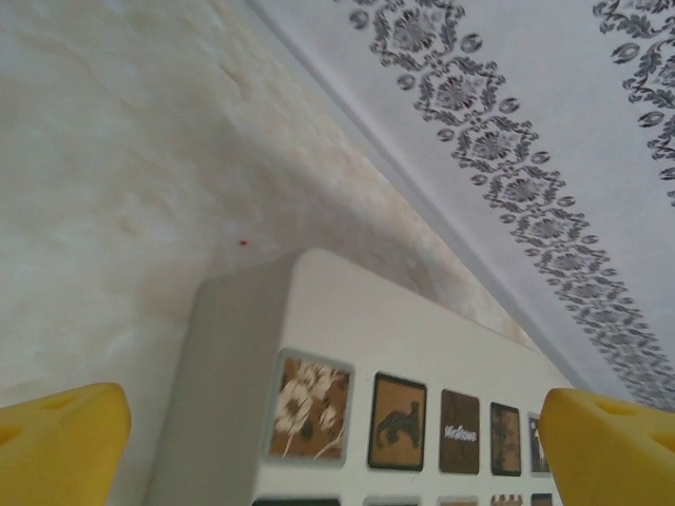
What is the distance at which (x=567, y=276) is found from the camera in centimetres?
46.2

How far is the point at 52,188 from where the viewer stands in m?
0.183

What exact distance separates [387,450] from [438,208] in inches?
11.59

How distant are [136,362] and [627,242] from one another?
1.429 ft

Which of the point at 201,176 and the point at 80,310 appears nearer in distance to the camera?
the point at 80,310

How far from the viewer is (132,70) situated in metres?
0.219

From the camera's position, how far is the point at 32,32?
0.622ft

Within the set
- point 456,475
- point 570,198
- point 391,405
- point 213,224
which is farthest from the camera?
point 570,198

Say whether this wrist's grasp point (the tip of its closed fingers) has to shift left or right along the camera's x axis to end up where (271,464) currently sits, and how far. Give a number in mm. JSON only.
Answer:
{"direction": "left", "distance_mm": 20}

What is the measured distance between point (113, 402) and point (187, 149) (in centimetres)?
17.4

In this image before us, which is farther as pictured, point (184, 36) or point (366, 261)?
point (366, 261)

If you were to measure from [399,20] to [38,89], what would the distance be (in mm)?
229

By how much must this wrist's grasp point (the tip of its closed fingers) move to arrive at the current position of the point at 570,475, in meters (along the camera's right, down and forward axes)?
(0.048, 0.011, -0.010)

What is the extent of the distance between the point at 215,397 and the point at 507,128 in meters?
0.303

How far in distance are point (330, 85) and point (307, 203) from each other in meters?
0.119

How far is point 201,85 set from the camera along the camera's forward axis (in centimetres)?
24.7

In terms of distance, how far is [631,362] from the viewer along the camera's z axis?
568 millimetres

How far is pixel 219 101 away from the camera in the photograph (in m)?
0.254

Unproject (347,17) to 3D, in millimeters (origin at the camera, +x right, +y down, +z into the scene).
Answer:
(12, -175, 301)

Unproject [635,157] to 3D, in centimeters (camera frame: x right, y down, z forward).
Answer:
(24.2, -7.8, 32.5)

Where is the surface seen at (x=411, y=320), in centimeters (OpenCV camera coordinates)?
(4.0, 3.2, 20.3)

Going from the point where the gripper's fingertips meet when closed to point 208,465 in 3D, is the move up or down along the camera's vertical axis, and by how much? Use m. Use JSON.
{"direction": "down", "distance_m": 0.045}

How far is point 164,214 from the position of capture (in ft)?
0.710

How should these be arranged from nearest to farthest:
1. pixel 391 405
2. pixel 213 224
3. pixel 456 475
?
pixel 391 405, pixel 456 475, pixel 213 224

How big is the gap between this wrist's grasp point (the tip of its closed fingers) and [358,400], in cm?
8.0

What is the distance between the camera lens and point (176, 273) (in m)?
0.215

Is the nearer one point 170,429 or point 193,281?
point 170,429
